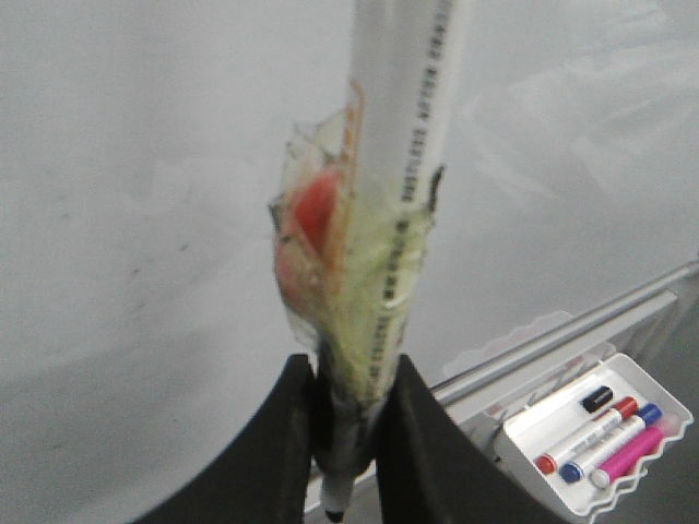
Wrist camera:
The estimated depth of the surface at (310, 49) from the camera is 5 inches.
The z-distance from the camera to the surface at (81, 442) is 6 inches.
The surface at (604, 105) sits 9 inches from the camera.
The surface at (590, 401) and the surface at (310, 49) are 19 inches apart.
